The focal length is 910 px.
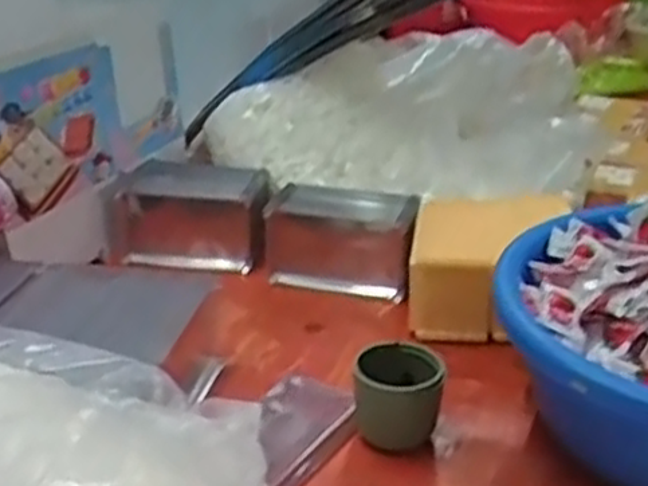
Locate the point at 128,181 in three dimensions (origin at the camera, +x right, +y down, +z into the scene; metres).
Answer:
(-0.199, -0.062, 0.932)

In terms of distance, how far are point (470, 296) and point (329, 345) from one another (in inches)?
5.33

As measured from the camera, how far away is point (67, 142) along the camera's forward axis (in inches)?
34.93

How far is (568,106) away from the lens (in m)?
1.417

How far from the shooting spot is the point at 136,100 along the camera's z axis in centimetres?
105.4

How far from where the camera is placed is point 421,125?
44.55 inches

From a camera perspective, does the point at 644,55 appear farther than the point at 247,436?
Yes

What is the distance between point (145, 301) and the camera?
765 millimetres

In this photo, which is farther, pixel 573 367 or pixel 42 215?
pixel 42 215

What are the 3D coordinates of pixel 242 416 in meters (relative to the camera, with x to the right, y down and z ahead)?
(-0.053, 0.112, 0.591)

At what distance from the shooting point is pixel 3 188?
79.1cm

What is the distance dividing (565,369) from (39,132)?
1.741ft

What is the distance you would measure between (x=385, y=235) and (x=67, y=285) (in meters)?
0.293

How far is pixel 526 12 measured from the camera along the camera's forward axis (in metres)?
1.617

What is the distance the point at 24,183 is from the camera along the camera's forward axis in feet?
2.783

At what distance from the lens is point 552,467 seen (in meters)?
0.681

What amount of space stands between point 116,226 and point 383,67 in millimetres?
468

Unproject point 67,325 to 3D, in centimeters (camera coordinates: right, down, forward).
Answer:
(-21.4, 6.9, 76.7)

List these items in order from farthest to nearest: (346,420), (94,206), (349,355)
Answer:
1. (94,206)
2. (349,355)
3. (346,420)

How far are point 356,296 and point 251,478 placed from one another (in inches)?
13.12

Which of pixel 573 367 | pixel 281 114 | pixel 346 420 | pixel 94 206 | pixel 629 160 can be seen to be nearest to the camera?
pixel 573 367

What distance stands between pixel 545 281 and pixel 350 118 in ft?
1.485

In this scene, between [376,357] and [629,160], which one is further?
[629,160]
